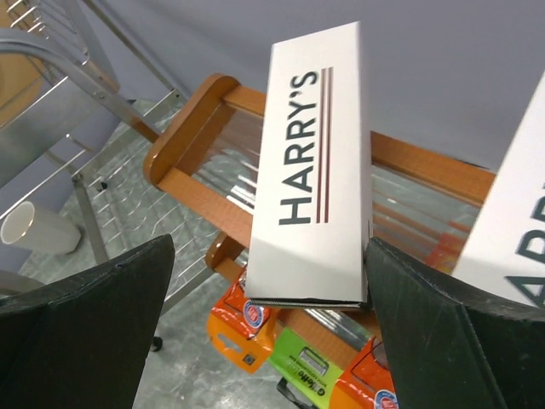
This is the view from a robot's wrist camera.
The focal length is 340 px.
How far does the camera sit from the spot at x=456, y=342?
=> 7.2 centimeters
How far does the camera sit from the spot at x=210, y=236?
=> 58.1 centimeters
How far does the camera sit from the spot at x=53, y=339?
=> 7.2 centimeters
